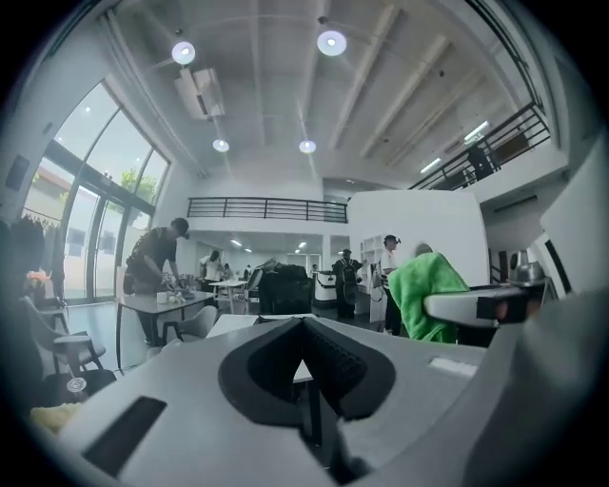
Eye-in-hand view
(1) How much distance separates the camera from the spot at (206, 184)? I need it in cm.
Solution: Looks like 496.6 cm.
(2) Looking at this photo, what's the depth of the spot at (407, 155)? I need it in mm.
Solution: The depth is 5108 mm.
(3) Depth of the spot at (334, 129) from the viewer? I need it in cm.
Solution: Its depth is about 470.9 cm.
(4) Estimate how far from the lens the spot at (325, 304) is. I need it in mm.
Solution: Around 3846 mm.
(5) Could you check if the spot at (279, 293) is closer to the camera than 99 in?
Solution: yes
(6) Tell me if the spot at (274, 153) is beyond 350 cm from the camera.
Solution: yes
